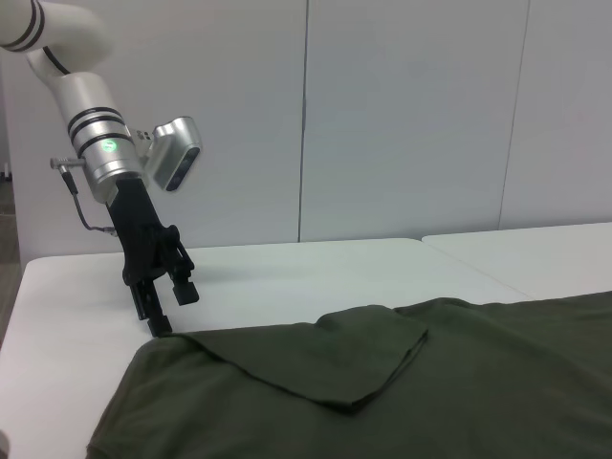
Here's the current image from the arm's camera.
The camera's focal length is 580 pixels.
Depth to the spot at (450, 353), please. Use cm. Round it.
55cm.
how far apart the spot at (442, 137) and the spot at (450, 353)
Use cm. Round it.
50cm.
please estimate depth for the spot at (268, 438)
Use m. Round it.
0.41m.
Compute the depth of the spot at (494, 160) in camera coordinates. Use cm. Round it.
101cm.
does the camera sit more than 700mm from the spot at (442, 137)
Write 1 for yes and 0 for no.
1
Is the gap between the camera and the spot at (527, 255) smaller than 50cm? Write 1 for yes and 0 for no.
0
